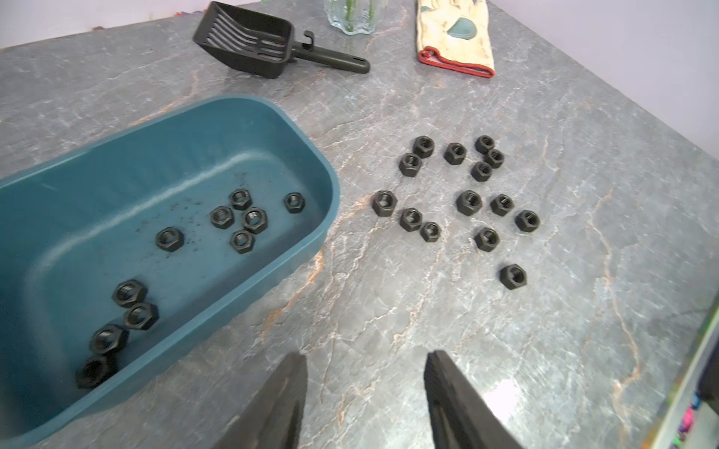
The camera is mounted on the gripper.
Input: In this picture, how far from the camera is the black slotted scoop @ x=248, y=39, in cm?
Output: Roughly 37.0 centimetres.
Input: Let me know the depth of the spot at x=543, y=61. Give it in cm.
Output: 46.7 centimetres from the camera.
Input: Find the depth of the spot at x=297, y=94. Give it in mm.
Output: 341 millimetres.
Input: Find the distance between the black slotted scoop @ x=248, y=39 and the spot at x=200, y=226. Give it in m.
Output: Roughly 0.288 metres.
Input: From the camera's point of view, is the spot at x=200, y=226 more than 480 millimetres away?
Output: no
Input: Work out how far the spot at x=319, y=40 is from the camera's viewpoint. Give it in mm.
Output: Depth: 405 millimetres.
